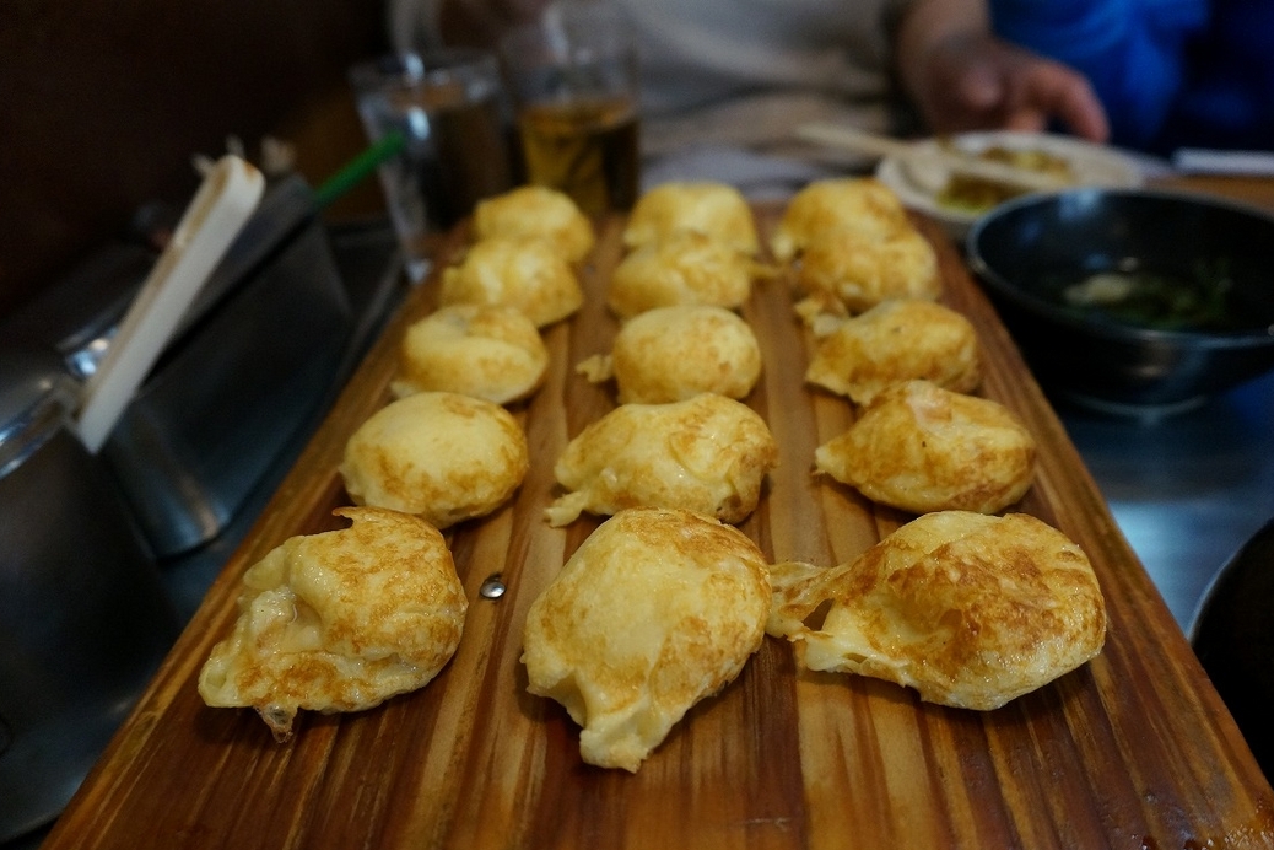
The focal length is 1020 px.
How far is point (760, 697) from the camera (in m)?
0.22
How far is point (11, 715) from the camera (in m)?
0.22
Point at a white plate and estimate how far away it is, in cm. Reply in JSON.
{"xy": [1061, 146], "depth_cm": 45.6}
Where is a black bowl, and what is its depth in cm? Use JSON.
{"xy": [1164, 284], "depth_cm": 35.1}
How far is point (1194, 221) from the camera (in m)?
0.35
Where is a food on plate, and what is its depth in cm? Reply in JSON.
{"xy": [949, 609], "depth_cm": 21.6}
